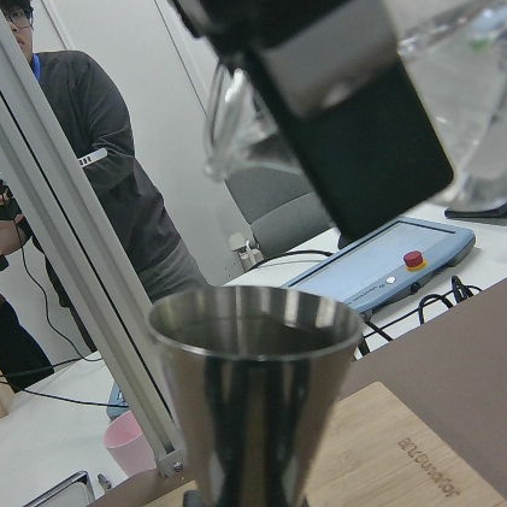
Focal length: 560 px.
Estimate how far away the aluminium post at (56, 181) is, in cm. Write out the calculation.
Real size ≈ 5.9 cm
Endpoints: (20, 201), (80, 169)
Size in pixels = √((80 − 20)² + (201 − 169)²) = 68 px
Distance from the camera = focal length × real size / size in pixels = 560 × 5.9 / 68 = 48.6 cm
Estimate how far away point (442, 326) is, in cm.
58.8
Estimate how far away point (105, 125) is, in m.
1.385
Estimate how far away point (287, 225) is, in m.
2.092
